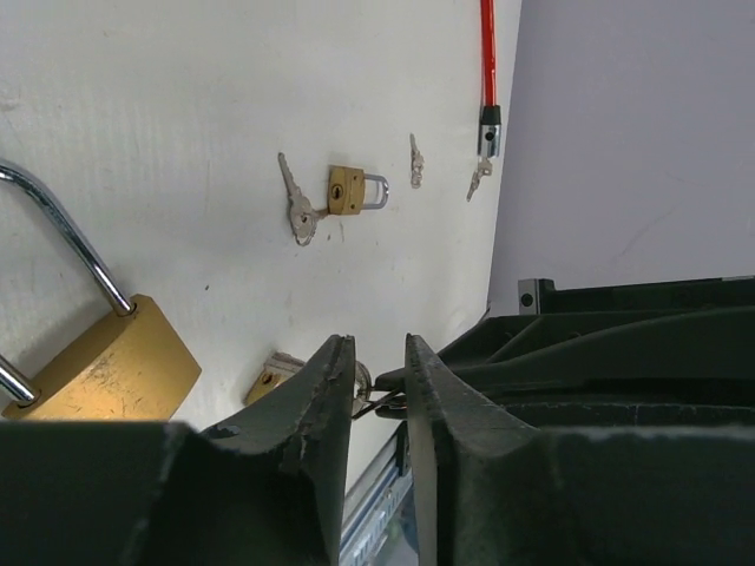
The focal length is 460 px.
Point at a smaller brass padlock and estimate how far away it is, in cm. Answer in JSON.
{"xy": [347, 183], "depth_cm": 28.5}
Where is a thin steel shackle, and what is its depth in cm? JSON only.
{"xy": [17, 176], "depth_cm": 13.2}
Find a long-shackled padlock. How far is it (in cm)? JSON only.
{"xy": [130, 368], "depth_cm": 16.4}
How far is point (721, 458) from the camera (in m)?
0.03
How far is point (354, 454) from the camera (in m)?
0.40
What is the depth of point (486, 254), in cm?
72.5
